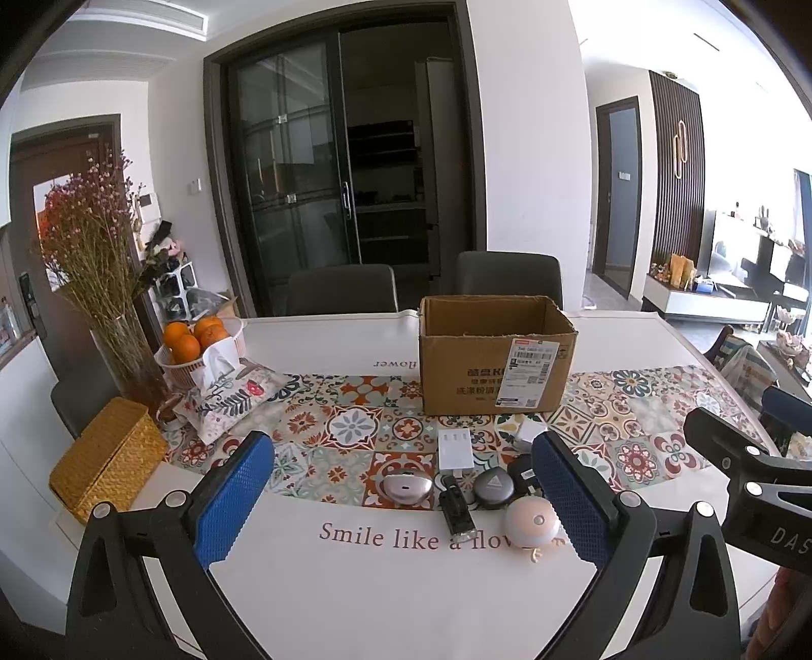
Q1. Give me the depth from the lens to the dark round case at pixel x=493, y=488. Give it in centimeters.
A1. The z-distance from the camera to the dark round case at pixel x=493, y=488 is 34.9 centimeters.

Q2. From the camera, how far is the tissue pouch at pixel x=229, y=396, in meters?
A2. The distance from the camera to the tissue pouch at pixel x=229, y=396 is 0.501 meters.

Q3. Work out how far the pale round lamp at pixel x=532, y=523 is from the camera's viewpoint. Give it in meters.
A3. Relative to the camera, the pale round lamp at pixel x=532, y=523 sits at a depth of 0.290 meters.

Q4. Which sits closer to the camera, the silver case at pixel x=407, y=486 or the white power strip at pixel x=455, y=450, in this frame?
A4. Measured from the camera, the closer of the silver case at pixel x=407, y=486 and the white power strip at pixel x=455, y=450 is the silver case.

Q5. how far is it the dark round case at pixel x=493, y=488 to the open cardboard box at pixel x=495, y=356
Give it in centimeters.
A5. Measured point to point, the dark round case at pixel x=493, y=488 and the open cardboard box at pixel x=495, y=356 are 18.1 centimeters apart.

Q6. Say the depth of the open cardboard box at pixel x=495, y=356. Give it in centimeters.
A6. The open cardboard box at pixel x=495, y=356 appears at a camera distance of 42.6 centimeters.

